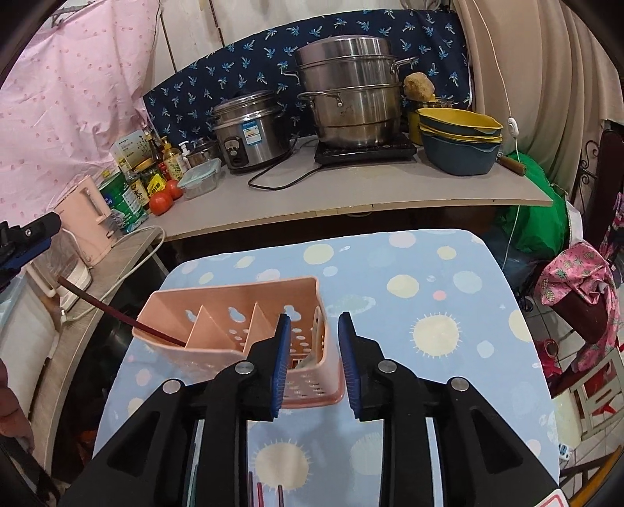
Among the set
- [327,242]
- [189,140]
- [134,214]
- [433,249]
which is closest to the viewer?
[433,249]

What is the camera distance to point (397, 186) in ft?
1.646

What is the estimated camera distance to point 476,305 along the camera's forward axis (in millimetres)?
278

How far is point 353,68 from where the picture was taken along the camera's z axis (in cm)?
44.1

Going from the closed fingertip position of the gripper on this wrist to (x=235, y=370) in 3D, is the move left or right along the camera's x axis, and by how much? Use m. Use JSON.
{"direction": "left", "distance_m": 0.028}

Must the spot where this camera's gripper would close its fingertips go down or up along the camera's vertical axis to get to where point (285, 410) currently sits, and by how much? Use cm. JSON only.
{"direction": "down", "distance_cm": 13.4}

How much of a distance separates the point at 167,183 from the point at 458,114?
999mm

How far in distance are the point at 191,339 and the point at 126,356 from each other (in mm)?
314

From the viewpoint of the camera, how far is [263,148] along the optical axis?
0.709m

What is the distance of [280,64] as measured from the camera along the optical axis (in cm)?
70.2

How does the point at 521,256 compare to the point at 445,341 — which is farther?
the point at 521,256

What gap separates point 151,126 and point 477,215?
1.449 meters

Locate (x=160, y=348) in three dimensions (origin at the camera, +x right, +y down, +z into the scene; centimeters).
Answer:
(-13.1, 7.3, 16.7)

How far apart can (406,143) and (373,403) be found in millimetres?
685

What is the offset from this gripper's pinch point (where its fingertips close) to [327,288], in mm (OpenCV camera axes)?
(20, 4, 239)

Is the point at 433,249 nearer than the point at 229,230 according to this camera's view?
Yes

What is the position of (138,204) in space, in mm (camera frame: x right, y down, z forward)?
(-632, -206, 687)

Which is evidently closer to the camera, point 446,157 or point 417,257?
point 417,257

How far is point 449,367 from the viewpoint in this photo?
0.755ft

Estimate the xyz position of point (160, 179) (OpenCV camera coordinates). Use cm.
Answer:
(-62.7, -33.8, 79.9)

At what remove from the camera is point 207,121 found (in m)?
0.906

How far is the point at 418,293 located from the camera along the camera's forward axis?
0.322 metres

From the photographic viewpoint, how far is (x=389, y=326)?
0.294m

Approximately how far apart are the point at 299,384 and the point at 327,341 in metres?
0.054

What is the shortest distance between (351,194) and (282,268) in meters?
0.226

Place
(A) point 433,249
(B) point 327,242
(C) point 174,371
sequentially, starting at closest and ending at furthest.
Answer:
(C) point 174,371 → (A) point 433,249 → (B) point 327,242

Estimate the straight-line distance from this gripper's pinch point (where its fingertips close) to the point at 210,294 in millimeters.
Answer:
129
